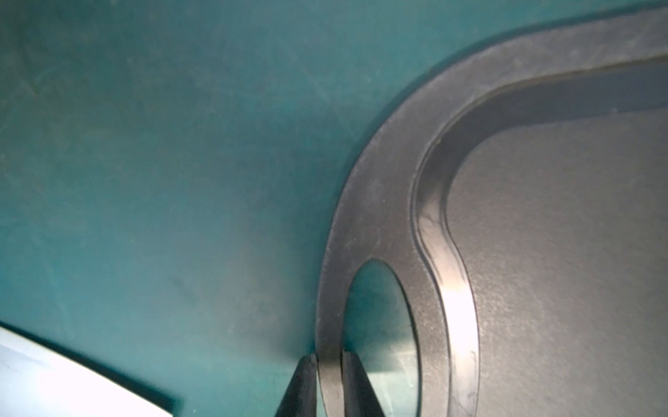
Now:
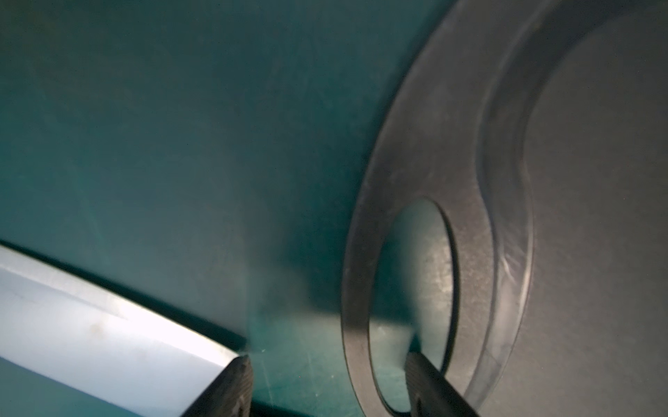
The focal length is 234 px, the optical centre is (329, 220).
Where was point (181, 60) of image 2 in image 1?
[113, 198]
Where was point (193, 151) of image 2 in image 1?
[125, 253]
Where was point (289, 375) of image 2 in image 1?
out of view
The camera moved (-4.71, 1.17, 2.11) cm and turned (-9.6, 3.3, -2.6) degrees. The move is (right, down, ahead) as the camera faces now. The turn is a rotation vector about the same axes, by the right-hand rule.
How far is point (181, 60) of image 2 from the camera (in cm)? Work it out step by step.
Same point in image 1: (113, 198)
Lens distortion: small, but non-square pixels can throw off triangulation
Depth by eye ≈ 5.7 cm
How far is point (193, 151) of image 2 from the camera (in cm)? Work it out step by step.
Same point in image 1: (125, 253)
Lens distortion: small
Without the rotation = (125, 253) rotated by (9.6, -3.3, 2.6) degrees = (101, 204)
Disparity in x = 101 - 193 = -92 px
Pixels from centre = 101 - 329 = -228 px
Depth = (focal length · move right - pixels from centre · move ahead) / disparity = (234 · (-4.71) - (-228) · 2.11) / (-92) = (-1102.14 - (-481.08)) / (-92) = -621.06 / (-92) = 6.8 cm
